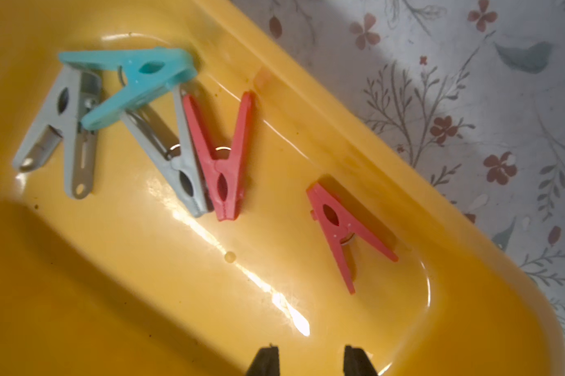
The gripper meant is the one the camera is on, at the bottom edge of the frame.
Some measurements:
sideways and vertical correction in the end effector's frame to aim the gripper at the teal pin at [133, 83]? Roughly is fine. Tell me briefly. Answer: Move the gripper 0.08m to the left and 0.08m up.
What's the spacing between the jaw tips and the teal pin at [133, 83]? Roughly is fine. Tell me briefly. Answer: Estimated at 0.13m.
